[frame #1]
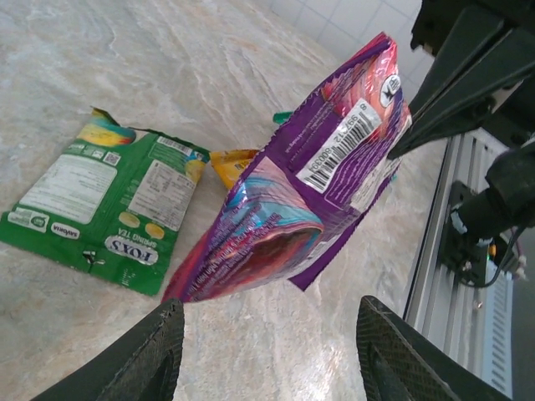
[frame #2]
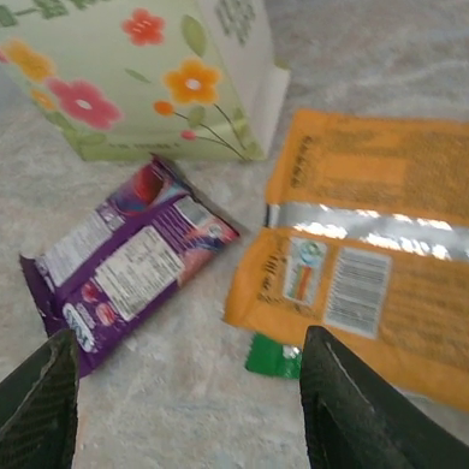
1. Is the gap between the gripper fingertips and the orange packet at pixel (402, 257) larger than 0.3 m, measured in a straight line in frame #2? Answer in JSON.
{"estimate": false}
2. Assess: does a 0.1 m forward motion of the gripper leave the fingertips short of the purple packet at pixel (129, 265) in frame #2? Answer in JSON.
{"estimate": true}
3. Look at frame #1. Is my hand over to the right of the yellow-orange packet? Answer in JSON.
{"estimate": true}
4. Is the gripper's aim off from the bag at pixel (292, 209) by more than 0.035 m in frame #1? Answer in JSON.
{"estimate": false}
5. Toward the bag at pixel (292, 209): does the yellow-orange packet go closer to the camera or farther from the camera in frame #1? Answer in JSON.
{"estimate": "closer"}
